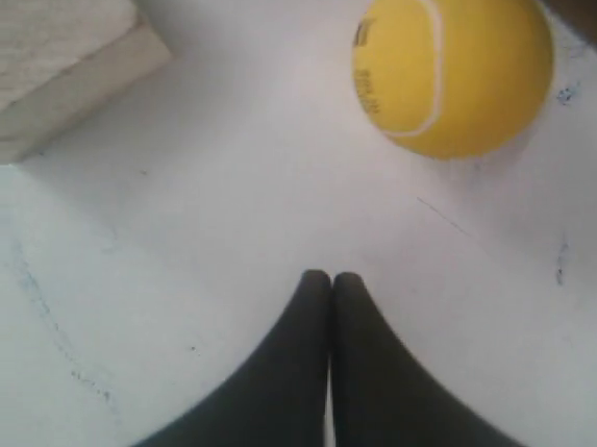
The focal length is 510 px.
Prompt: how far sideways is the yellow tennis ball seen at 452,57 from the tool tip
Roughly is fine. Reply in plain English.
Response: In the left-right direction, the yellow tennis ball seen at 452,57 is displaced from the claw by 3 cm to the right.

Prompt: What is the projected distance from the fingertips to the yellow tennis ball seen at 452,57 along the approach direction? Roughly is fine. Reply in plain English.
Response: Along the tool axis, the yellow tennis ball seen at 452,57 sits beyond the tool tip by 3 cm.

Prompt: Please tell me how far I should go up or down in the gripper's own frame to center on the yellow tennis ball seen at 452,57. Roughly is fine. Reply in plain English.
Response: In the eye-in-hand camera, the up/down gap between the gripper's aim and the yellow tennis ball seen at 452,57 is 5 cm up.

